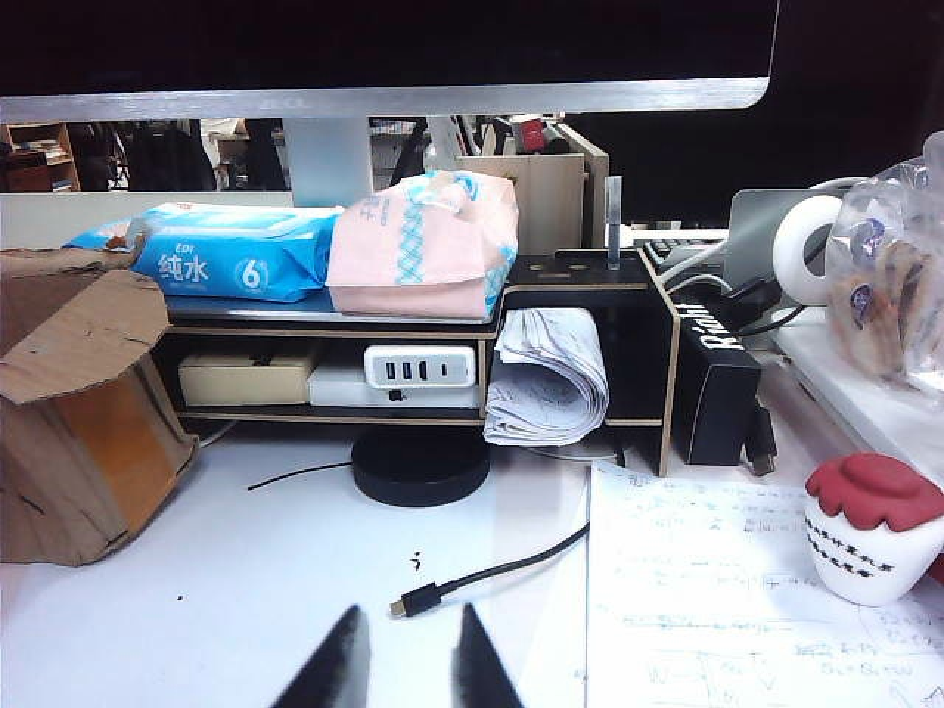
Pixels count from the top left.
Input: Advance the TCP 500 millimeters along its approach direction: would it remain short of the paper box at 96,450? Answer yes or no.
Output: No.
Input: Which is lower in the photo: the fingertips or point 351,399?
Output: The fingertips.
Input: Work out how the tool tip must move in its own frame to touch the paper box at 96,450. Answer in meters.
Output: left by 0.209; down by 0.160; forward by 0.223
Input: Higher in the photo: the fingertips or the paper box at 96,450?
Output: The paper box at 96,450.
